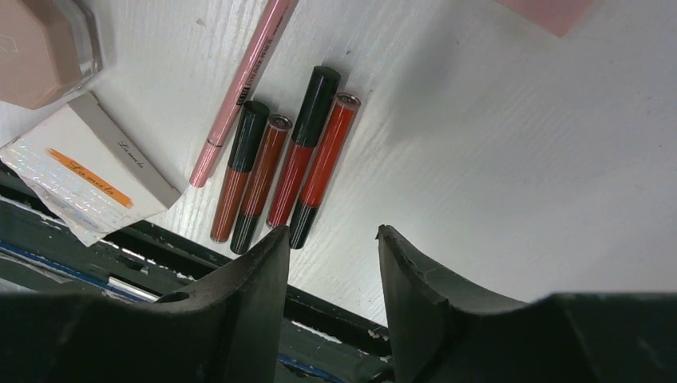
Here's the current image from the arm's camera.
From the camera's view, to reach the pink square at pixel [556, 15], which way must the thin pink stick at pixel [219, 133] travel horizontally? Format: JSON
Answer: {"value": "right"}
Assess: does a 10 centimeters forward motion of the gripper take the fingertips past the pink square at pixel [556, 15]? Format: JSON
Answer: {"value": true}
